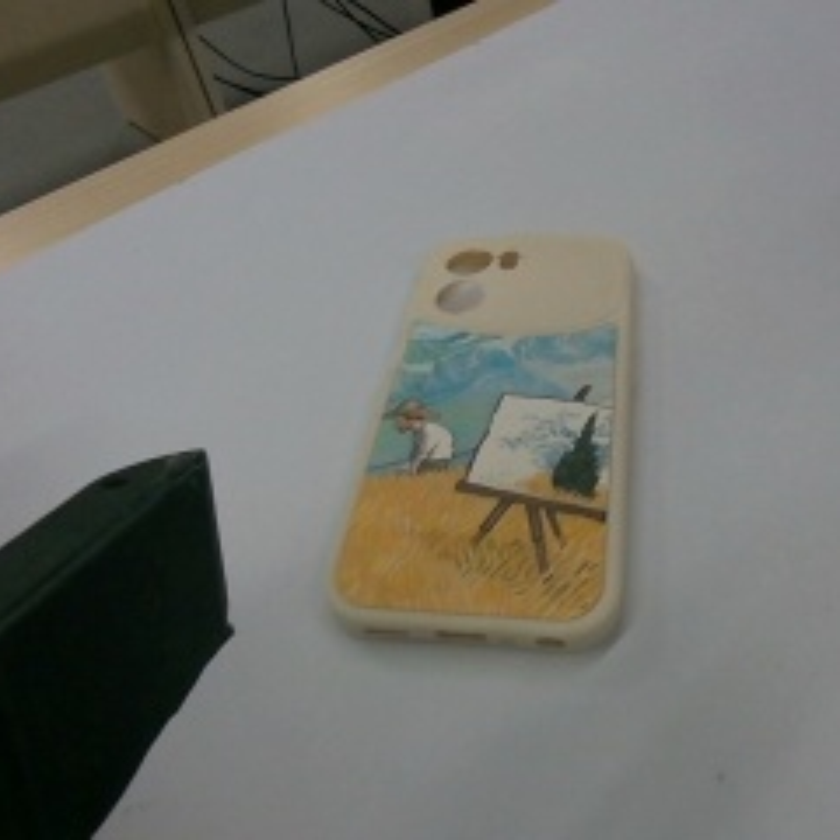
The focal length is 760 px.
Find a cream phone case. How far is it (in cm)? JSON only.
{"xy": [484, 530], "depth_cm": 21.1}
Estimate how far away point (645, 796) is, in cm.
17.3
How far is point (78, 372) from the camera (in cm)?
28.9
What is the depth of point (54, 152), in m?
1.92
